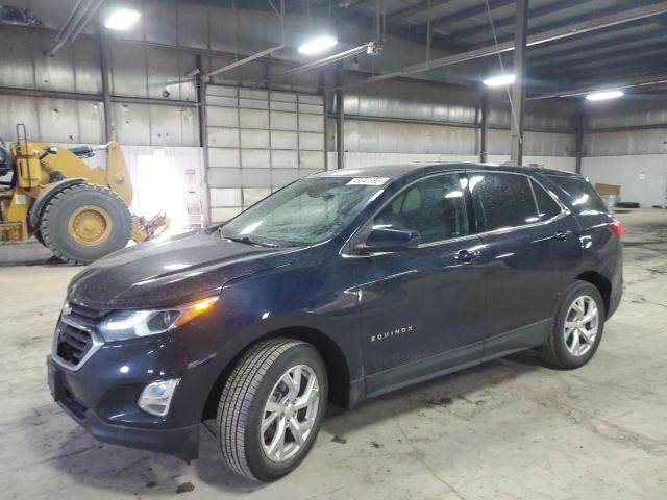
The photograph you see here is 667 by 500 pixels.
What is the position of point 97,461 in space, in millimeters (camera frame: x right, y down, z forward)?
(-1181, 1061, 2500)

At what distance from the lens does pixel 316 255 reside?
7.91 ft

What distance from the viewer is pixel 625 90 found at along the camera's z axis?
1808 centimetres

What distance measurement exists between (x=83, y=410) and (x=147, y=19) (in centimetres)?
1298

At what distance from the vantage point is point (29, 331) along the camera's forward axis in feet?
15.4

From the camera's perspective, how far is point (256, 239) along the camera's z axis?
283cm

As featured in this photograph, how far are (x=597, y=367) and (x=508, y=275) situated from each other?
1.29 m

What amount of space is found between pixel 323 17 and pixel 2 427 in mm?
14576

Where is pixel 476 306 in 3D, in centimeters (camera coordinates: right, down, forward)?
(85, 34, 297)

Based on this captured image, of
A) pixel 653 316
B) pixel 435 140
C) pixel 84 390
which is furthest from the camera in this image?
pixel 435 140

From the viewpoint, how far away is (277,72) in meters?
15.1

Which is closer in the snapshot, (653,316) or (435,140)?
(653,316)

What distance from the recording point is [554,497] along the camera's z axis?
7.15 ft

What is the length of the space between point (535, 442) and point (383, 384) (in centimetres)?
87

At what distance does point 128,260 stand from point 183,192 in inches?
466

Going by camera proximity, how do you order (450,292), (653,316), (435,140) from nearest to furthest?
(450,292)
(653,316)
(435,140)

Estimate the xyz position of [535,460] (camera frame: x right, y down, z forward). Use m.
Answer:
(1.00, 1.04, 2.46)

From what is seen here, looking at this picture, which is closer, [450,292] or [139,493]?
[139,493]

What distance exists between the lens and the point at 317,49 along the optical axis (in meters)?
11.1

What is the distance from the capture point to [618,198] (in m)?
22.9

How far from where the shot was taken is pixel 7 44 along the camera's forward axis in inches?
445

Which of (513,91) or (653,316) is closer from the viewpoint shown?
(653,316)

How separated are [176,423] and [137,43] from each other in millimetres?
12980
